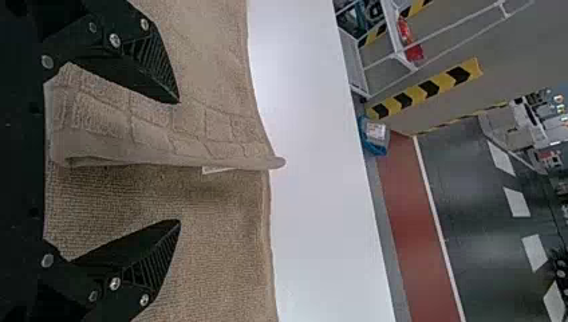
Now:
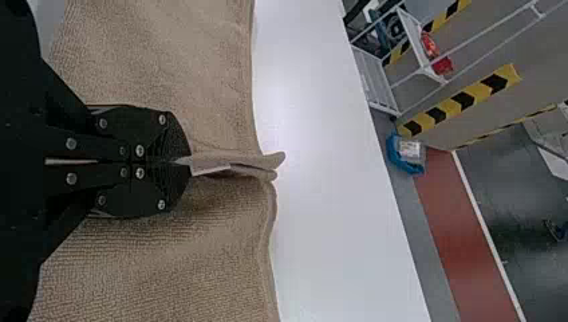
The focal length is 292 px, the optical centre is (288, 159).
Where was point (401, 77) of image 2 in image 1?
[374, 59]
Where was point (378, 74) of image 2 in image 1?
[353, 54]
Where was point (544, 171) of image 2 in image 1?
[489, 162]
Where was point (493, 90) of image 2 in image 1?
[456, 82]
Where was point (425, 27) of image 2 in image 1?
[402, 12]
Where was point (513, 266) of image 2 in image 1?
[453, 243]
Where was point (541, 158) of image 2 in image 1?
[488, 151]
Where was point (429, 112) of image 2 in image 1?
[397, 97]
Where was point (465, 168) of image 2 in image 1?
[423, 153]
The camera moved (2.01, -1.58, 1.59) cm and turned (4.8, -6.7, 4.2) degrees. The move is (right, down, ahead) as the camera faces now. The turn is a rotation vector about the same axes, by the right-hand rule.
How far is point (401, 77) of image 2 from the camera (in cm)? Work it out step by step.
Match in image 1: (374, 59)
Lens distortion: small
With the camera's turn undone = (374, 59) rotated by (-4.8, 6.7, -4.2) degrees = (403, 75)
Shift in x = 403 - 401 = 2 px, too small to triangulate
Depth ≈ 228.3 cm
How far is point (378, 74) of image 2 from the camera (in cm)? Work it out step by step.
Match in image 1: (353, 54)
Lens distortion: small
With the camera's turn undone = (353, 54) rotated by (-4.8, 6.7, -4.2) degrees = (380, 72)
Shift in x = 380 - 378 = 2 px, too small to triangulate
Depth ≈ 229.4 cm
